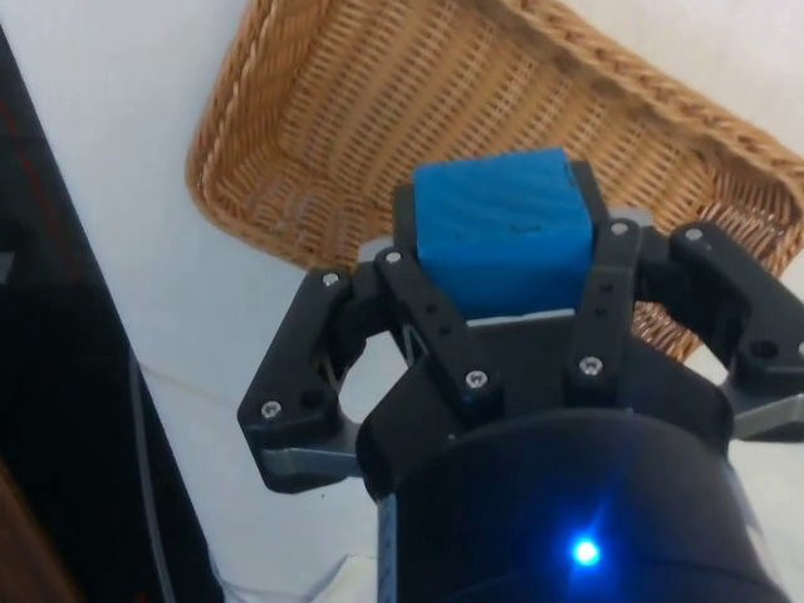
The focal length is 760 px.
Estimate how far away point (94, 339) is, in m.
1.586
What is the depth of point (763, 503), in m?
0.617
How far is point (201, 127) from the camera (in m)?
0.377
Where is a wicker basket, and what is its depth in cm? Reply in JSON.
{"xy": [328, 151], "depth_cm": 43.8}
